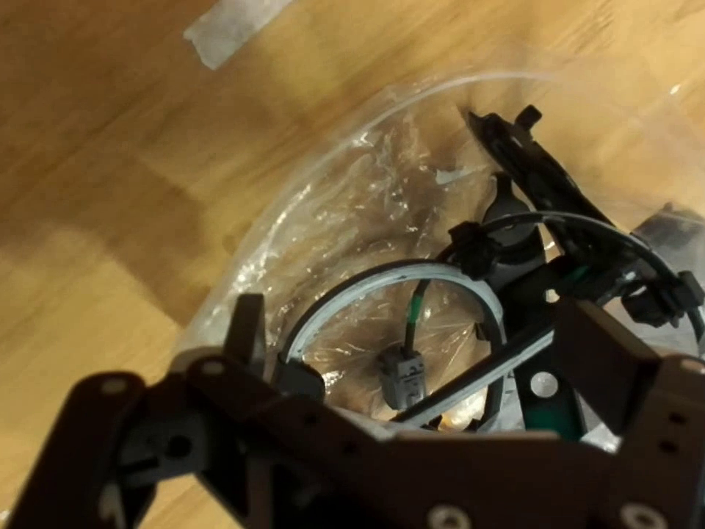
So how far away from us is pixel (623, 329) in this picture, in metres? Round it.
The camera is 0.14 metres from pixel (623, 329).
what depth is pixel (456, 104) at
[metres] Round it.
It's 0.20 metres away.
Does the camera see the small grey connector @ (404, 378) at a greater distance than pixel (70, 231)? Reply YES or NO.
YES.
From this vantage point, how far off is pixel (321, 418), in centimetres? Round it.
Roughly 9 centimetres.
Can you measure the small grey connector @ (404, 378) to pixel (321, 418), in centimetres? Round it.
About 17 centimetres.
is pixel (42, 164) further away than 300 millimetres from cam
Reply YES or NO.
NO.
